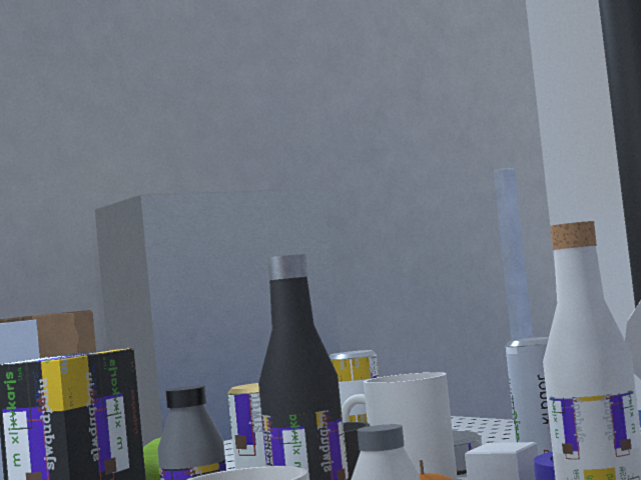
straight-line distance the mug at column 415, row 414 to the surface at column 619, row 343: 14 inches
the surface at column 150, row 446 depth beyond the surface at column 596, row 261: 13 inches
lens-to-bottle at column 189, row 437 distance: 31 inches
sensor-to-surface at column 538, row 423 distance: 41 inches
